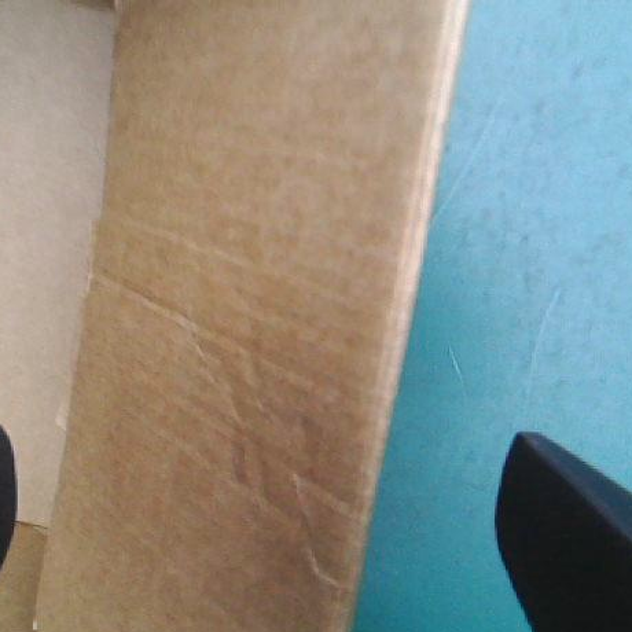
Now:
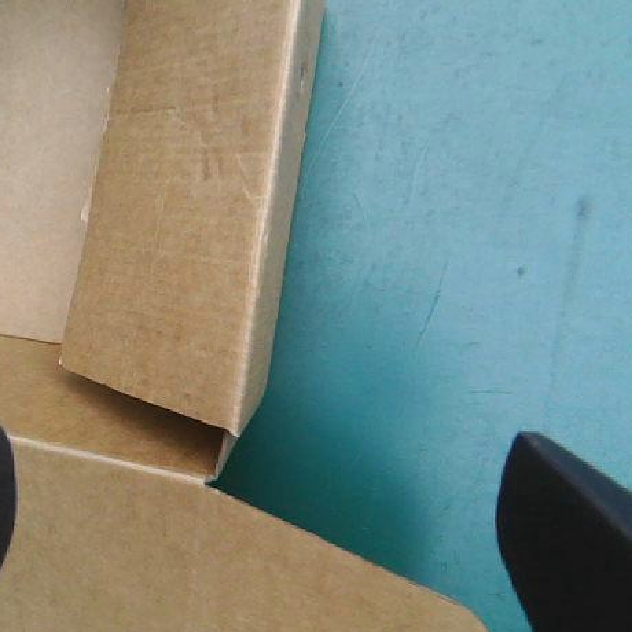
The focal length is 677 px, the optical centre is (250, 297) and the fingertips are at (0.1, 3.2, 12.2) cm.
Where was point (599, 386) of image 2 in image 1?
out of view
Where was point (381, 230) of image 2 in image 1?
[484, 403]
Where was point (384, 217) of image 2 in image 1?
[490, 386]
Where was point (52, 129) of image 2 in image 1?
[12, 232]
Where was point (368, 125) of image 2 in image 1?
[475, 247]
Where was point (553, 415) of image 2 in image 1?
out of view
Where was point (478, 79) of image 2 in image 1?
out of view
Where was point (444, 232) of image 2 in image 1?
[579, 413]
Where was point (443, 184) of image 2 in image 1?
[583, 343]
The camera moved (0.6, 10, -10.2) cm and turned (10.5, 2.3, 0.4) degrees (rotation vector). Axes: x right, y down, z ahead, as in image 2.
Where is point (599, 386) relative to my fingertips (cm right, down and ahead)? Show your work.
In image 1: out of view, so can't triangulate
Estimated depth ~ 29.3 cm
Right of the camera ~ 14.9 cm
Down from the camera ~ 3.8 cm
From the fingertips = (right, down, depth) - fingertips = (14.9, 3.8, 29.3) - (0.1, 3.2, 12.2) = (14.8, 0.6, 17.1) cm
Would closing now pinch that exact spot? no
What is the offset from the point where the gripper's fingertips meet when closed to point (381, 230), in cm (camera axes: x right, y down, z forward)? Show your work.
In image 1: (484, 403)
Lens distortion: small
With the camera's turn undone = (484, 403) rotated by (-10.5, -2.3, -0.4) degrees = (465, 531)
Parallax in y = 531 - 230 = 301 px
Pixels from centre = 531 - 297 = 234 px
Depth = (focal length * move down - pixels from centre * move ahead) / parallax = (677 * 10 - 234 * (-10.2)) / 301 = (6770 - (-2386.8)) / 301 = 9156.8 / 301 = 30.4 cm
Right of the camera = (x - centre x) * depth / focal length = (381 - 250) * 30.4 / 677 = 5.9 cm
Down from the camera = (y - centre y) * depth / focal length = (230 - 297) * 30.4 / 677 = -3.0 cm
From the fingertips = (right, down, depth) - fingertips = (5.9, -3.0, 30.4) - (0.1, 3.2, 12.2) = (5.8, -6.2, 18.2) cm
Would closing now pinch that exact spot? no
